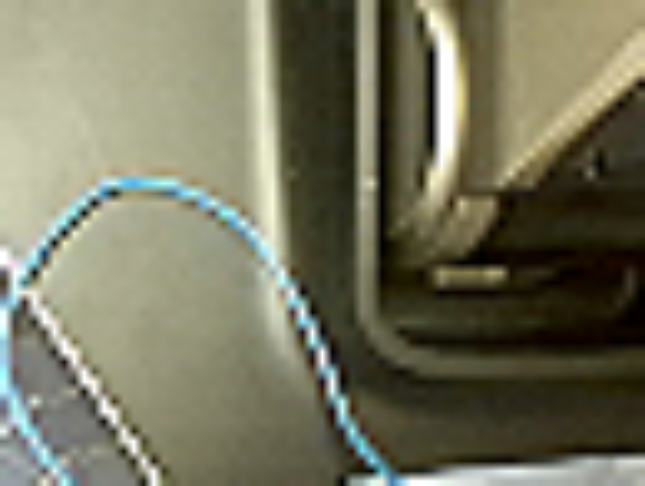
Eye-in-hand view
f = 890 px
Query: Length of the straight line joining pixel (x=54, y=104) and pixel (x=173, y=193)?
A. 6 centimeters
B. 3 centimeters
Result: A.
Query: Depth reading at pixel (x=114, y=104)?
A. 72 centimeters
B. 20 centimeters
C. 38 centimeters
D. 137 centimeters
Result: C.
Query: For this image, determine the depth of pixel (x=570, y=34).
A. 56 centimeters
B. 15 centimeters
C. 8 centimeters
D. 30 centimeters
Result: D.
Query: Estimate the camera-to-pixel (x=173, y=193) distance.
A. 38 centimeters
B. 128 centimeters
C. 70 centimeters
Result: A.
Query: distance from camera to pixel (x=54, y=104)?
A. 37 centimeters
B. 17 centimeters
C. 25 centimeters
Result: A.
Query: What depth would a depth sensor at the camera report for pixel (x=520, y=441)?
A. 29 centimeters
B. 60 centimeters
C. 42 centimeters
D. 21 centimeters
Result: C.
